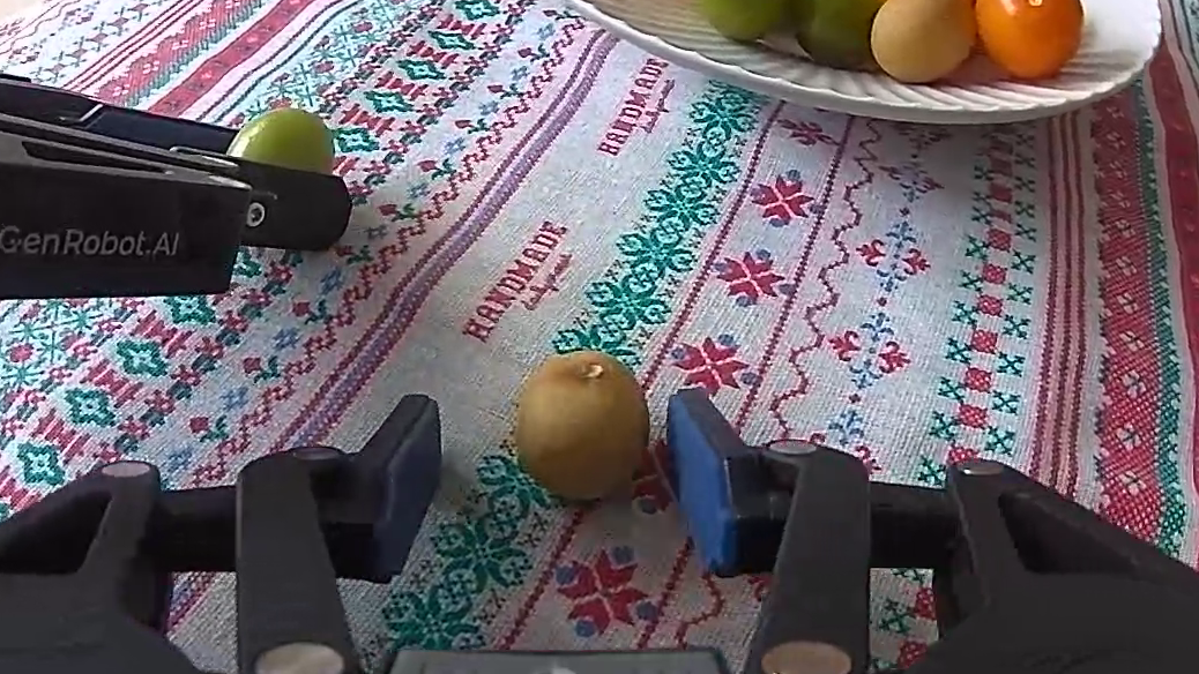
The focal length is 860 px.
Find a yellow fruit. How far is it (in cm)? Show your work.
Position in the image: (585, 425)
Edge pixels: (581, 351), (581, 503)
Apparent span = 503 - 351 = 152 px
Real span ≈ 2.1 cm
Distance from the camera = focal length · real span / apparent span = 860 · 2.1 / 152 = 11.9 cm
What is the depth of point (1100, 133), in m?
0.177
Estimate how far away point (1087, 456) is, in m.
0.116
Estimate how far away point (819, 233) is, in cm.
15.5
